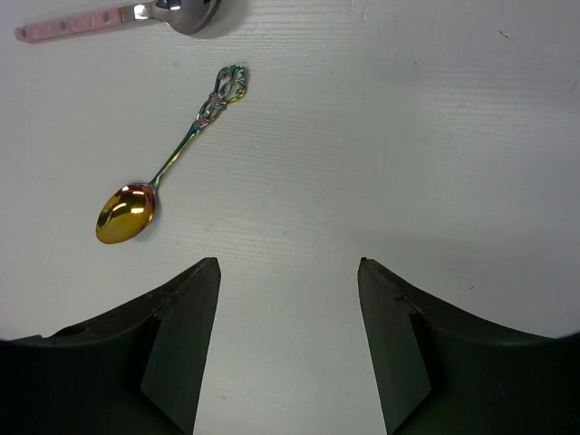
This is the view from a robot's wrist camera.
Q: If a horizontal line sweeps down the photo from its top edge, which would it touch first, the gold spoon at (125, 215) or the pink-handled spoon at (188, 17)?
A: The pink-handled spoon
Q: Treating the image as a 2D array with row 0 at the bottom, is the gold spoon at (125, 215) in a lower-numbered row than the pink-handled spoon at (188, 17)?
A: Yes
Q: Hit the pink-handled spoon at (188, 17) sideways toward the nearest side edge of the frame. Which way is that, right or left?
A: Left
